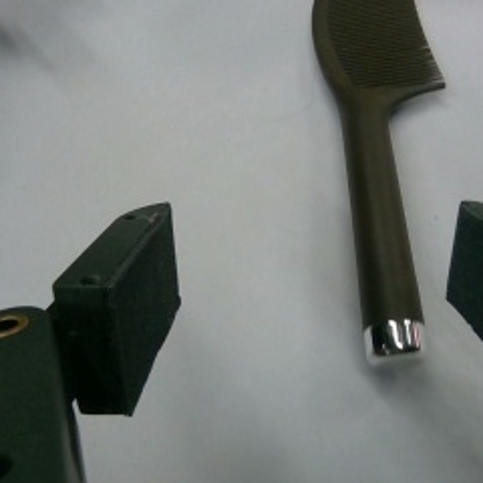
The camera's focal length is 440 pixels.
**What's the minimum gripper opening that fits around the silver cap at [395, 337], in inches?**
0.7 in

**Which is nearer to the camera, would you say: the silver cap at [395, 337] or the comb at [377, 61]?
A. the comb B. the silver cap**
B

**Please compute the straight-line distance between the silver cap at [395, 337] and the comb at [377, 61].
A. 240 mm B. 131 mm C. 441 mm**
B

